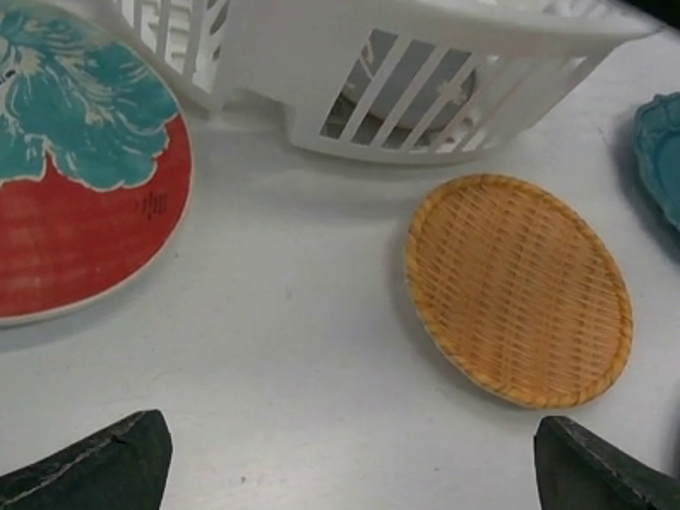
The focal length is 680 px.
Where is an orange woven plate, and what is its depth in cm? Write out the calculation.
Position in the image: (516, 288)
Endpoints: (426, 200), (610, 384)
Size in the image = √((610 − 426)² + (384 − 200)²) = 260 px
Physical size ≈ 17.6 cm
Depth = focal length × physical size ÷ size in the image = 680 × 17.6 ÷ 260 = 46.0 cm
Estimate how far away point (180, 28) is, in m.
0.390
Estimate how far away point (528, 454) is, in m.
0.432
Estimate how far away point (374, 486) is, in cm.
38.5
